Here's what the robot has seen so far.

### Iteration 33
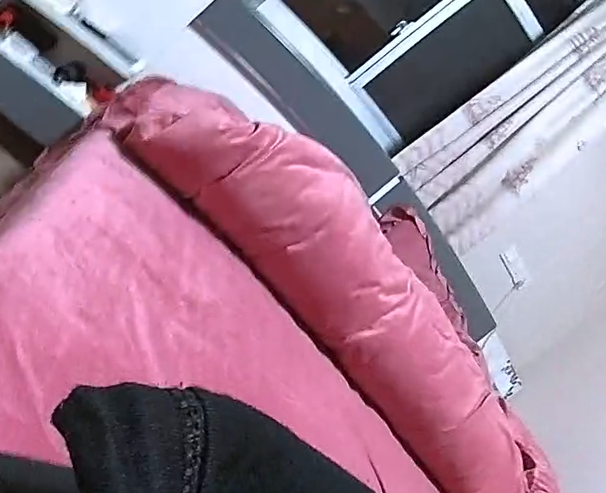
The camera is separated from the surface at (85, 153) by 62.6 cm.

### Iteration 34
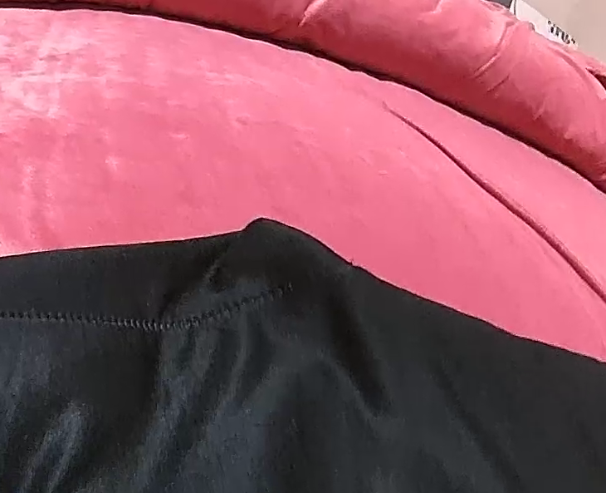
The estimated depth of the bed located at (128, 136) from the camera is 28.9 cm.
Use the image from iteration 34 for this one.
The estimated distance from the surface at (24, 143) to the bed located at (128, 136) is 6.2 cm.
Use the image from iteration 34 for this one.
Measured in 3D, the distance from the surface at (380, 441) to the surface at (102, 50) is 41.6 cm.
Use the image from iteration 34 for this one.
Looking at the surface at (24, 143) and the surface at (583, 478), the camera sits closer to the surface at (583, 478).
